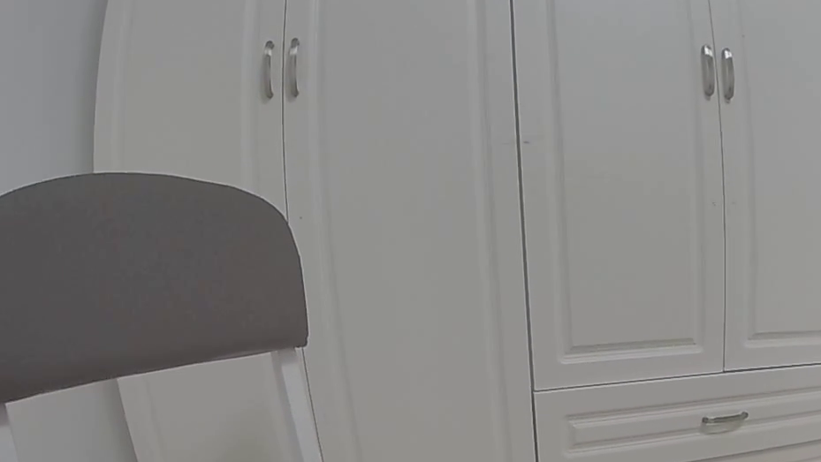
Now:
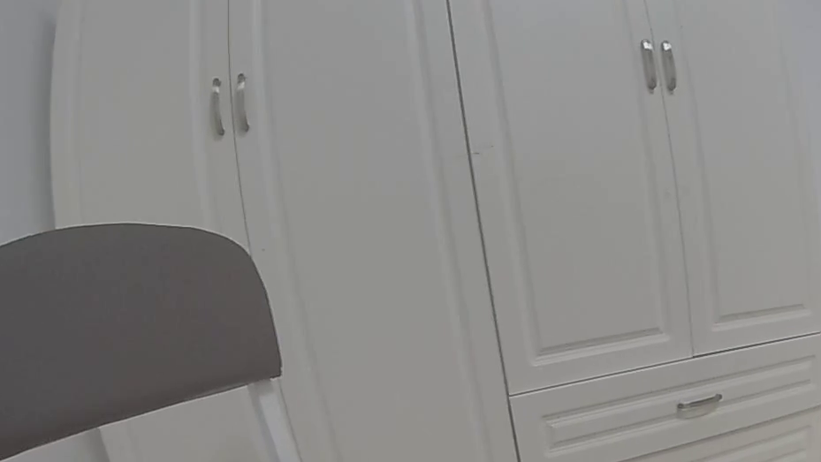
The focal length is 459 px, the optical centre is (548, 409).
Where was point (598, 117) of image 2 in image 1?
[652, 119]
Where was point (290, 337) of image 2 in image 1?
[319, 310]
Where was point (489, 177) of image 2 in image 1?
[536, 168]
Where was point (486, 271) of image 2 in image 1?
[524, 263]
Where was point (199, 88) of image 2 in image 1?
[251, 51]
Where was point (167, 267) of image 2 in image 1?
[202, 224]
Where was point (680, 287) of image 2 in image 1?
[718, 299]
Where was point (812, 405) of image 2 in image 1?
out of view
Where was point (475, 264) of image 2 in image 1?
[513, 255]
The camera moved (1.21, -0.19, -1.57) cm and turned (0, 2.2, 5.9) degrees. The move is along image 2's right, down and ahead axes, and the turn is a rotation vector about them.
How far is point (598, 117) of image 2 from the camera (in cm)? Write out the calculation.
In image 1: (652, 119)
Lens distortion: too large to triangulate
Depth: about 76.8 cm
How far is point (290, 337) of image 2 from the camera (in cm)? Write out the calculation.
In image 1: (319, 310)
Lens distortion: too large to triangulate
Depth: about 72.3 cm
